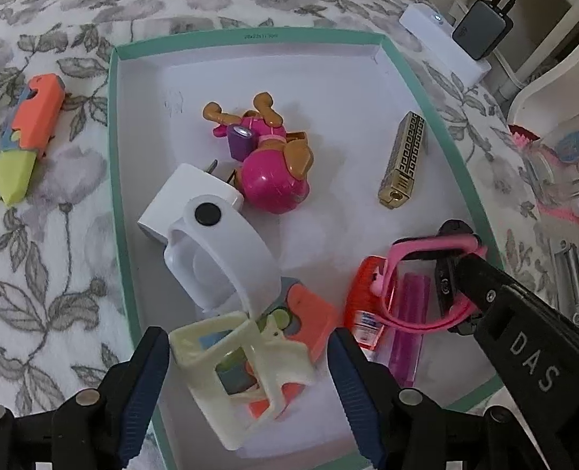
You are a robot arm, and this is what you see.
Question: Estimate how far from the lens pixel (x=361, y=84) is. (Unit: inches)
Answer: Approximately 10.0 inches.

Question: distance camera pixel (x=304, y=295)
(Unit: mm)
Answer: Depth: 163 millimeters.

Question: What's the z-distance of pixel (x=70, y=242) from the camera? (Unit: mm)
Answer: 166 millimeters from the camera.

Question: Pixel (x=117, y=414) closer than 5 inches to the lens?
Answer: yes

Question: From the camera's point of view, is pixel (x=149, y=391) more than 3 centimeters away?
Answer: yes

